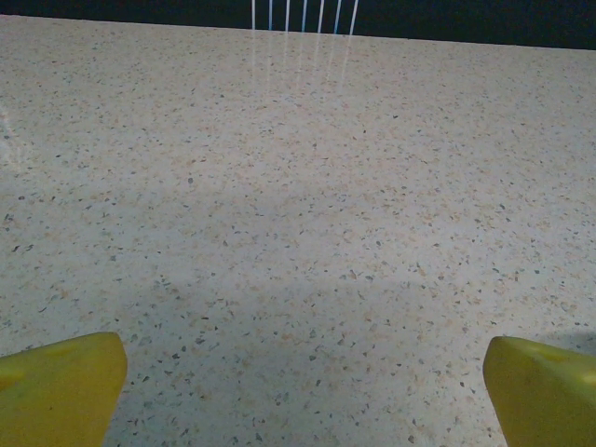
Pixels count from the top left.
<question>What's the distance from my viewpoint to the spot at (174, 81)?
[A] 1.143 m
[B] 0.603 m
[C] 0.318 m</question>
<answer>[C]</answer>
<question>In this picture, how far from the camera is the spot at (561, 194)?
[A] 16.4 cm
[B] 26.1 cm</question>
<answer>[B]</answer>
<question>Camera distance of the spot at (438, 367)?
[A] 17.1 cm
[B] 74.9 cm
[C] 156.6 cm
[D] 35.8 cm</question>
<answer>[A]</answer>
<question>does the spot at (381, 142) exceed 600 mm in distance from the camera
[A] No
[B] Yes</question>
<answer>[A]</answer>
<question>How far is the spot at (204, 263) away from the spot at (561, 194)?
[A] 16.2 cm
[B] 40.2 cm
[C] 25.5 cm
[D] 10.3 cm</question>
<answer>[C]</answer>
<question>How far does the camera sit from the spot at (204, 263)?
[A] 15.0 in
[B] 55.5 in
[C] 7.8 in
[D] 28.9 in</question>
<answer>[C]</answer>
